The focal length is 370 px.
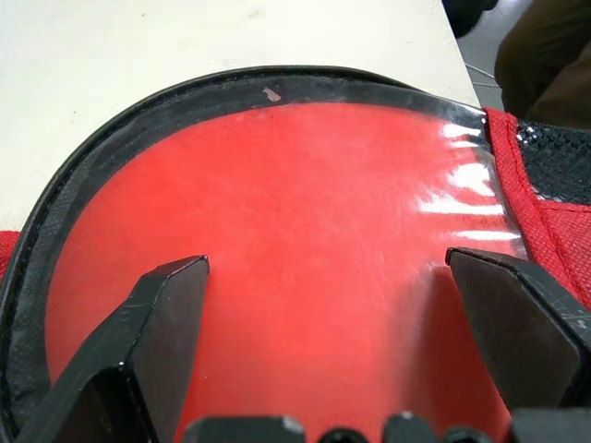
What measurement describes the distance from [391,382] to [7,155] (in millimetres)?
161

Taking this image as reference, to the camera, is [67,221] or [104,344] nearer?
[104,344]

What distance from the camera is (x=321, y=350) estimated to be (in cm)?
9.9

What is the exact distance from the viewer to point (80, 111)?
0.516 ft

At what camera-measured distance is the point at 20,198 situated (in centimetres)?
13.2

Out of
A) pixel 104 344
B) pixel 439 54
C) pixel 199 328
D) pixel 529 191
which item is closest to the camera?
pixel 104 344

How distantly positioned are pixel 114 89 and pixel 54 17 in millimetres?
69

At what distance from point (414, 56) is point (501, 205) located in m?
0.109

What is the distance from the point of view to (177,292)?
82 millimetres

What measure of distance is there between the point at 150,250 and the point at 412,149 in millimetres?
98

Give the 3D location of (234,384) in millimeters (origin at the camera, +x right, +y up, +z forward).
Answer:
(-16, -42, 94)

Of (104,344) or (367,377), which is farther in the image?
(367,377)

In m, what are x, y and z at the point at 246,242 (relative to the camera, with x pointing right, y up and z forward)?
(-0.015, -0.006, 0.114)

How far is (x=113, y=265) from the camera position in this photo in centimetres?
10.6

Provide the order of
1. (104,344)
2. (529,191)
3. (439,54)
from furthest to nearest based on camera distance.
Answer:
(439,54), (529,191), (104,344)

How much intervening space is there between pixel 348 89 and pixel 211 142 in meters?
0.060

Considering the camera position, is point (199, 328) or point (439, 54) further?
point (439, 54)

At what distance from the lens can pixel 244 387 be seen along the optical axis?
0.308 ft

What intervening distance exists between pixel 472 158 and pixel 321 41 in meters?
0.110

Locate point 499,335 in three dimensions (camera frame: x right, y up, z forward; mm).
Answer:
(45, -25, 80)

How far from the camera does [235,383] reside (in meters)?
0.094

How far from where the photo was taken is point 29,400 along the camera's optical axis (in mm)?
85

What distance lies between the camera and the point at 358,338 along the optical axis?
0.101m
